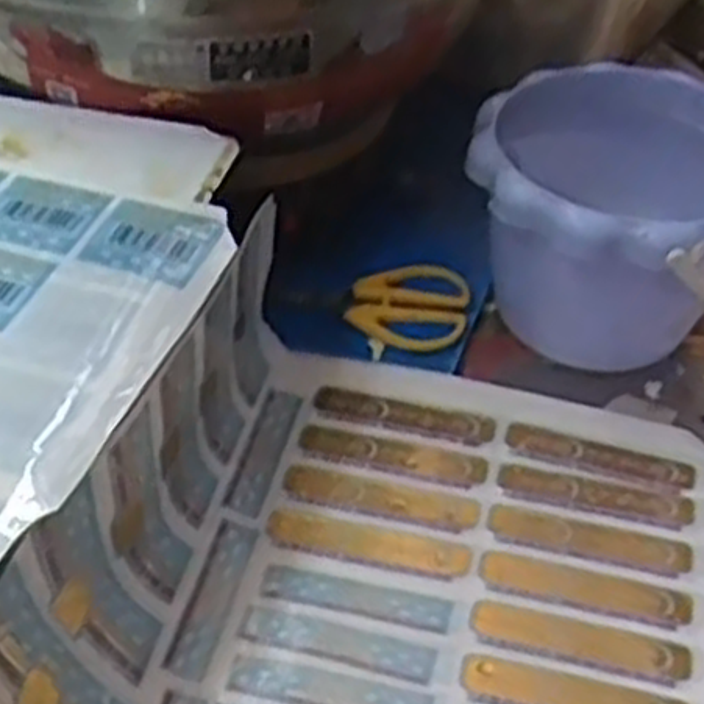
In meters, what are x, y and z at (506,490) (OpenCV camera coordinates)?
(0.075, 0.067, 0.543)

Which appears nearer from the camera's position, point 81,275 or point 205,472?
point 81,275

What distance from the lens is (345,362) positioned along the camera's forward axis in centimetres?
60.4

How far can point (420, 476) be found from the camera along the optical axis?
0.549 meters

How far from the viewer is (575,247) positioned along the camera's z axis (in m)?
0.532

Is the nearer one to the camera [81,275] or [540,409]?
[81,275]

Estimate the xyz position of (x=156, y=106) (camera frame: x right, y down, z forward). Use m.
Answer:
(-0.089, -0.111, 0.520)

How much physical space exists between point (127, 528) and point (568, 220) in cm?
24.2

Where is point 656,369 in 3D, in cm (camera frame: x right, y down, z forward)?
(16.5, 1.0, 61.6)

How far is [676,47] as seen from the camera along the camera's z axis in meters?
0.932

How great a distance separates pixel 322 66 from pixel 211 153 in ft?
0.217

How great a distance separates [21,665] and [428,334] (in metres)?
0.302

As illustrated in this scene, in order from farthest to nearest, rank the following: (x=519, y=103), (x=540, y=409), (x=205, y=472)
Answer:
(x=519, y=103) > (x=540, y=409) > (x=205, y=472)

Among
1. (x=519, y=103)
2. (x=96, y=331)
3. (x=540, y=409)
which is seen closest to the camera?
(x=96, y=331)

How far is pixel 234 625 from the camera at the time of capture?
1.564 ft

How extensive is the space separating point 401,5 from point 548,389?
0.205 m

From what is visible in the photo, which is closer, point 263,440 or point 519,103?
point 263,440

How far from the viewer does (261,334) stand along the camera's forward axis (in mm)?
585

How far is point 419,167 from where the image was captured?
2.358 feet

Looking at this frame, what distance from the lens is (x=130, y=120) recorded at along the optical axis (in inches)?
20.44

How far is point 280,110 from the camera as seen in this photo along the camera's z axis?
53.3 cm

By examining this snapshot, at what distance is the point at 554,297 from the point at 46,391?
29.1 cm

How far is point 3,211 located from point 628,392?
1.082ft
